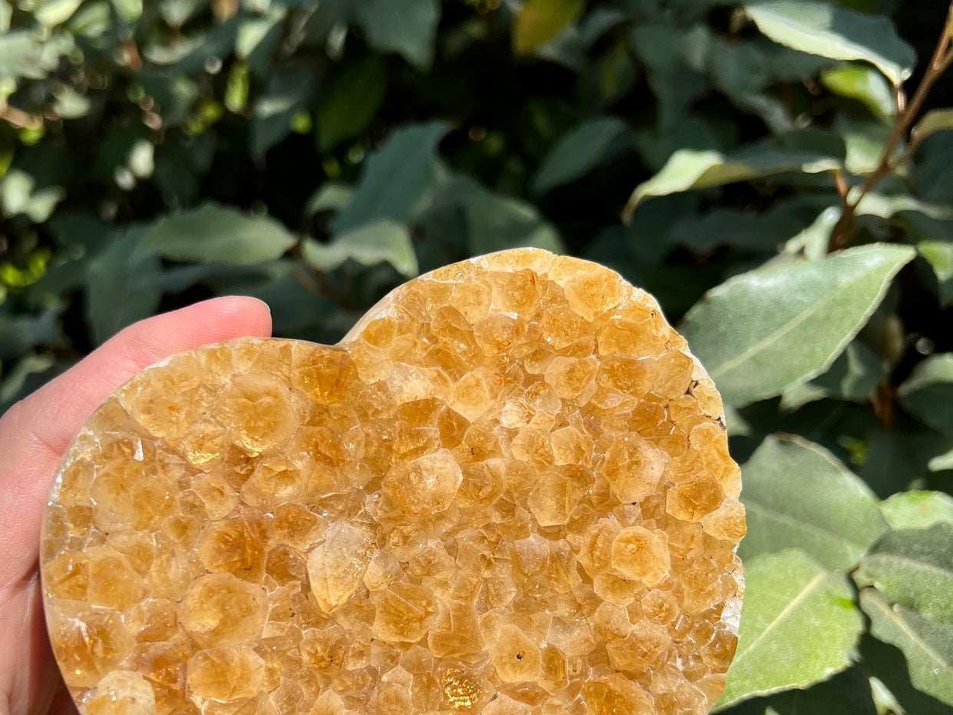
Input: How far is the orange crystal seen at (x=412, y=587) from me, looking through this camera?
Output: 28.9 cm.
